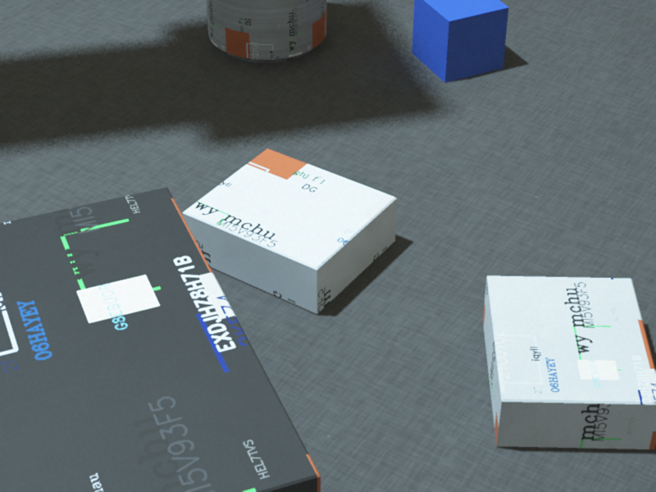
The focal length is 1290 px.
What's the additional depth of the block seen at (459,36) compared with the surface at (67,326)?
~270 mm

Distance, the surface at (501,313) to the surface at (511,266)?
~79 mm

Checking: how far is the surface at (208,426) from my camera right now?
~488 mm

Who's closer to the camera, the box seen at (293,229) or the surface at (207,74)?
the box seen at (293,229)

